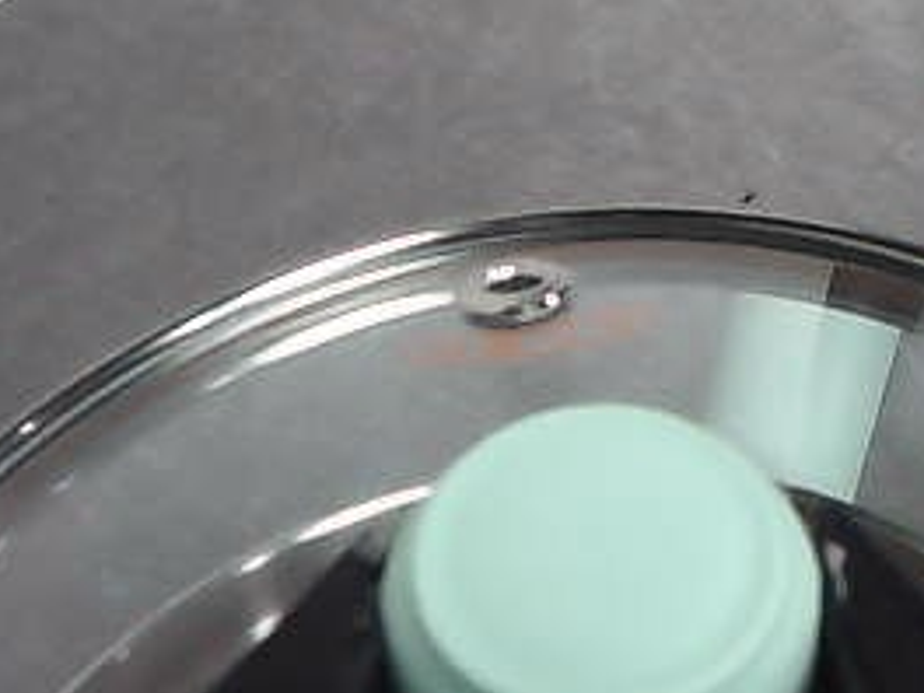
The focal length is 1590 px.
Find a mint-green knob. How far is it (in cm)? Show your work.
Position in the image: (603, 575)
Edge pixels: (386, 626), (817, 626)
Size in pixels = 817 - 386 = 431 px
Actual size: about 2.7 cm
Distance from the camera = focal length * actual size / size in pixels = 1590 * 2.7 / 431 = 10.0 cm
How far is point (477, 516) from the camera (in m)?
0.111
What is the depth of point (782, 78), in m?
0.544
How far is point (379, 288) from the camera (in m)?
0.190
